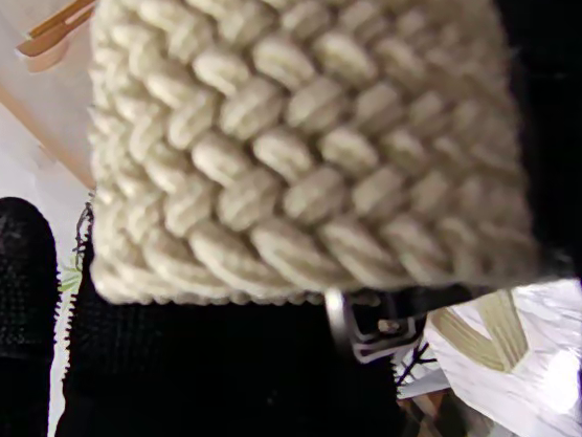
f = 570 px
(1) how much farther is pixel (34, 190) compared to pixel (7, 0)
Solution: Approximately 7.0 cm.
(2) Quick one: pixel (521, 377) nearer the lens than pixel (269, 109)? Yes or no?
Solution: No.
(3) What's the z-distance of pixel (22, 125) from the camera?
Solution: Somewhere near 44.5 cm.
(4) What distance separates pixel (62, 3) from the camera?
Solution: Roughly 44.4 cm.
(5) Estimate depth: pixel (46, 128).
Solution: Somewhere near 46.7 cm.
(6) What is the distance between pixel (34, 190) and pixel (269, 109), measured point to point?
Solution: Approximately 46.8 cm.
